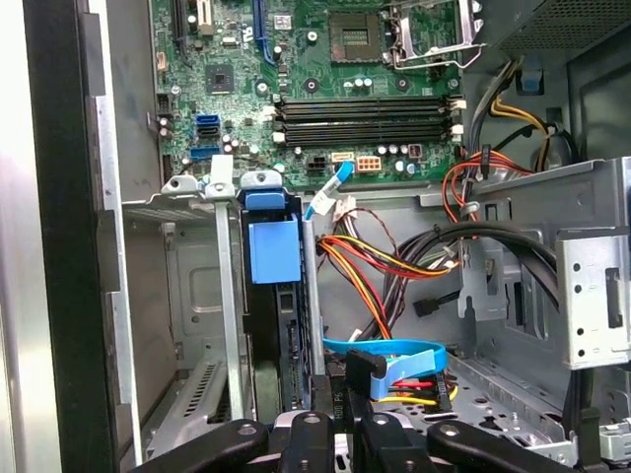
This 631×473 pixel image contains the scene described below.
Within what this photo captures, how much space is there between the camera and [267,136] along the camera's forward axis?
12.24 inches

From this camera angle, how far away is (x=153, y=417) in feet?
0.775

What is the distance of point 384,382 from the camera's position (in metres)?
0.135

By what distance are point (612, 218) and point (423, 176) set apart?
0.153m

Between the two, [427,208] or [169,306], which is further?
[427,208]

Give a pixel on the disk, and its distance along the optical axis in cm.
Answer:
(268, 336), 17.5 cm

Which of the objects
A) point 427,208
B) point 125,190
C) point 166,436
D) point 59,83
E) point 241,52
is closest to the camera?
point 59,83

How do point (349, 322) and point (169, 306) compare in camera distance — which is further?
point (349, 322)

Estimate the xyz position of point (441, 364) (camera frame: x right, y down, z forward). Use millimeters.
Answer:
(53, 52, 164)

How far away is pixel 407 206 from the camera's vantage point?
1.105 ft

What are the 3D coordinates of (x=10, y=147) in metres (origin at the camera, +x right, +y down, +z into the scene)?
(-0.244, -0.075, 0.307)

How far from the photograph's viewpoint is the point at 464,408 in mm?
240

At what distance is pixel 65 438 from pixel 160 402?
0.116 meters

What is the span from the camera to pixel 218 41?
12.10 inches

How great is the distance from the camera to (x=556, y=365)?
0.784 feet

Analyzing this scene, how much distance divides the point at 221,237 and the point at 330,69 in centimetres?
20.9

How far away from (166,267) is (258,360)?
0.172 meters

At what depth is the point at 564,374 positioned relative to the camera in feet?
0.763
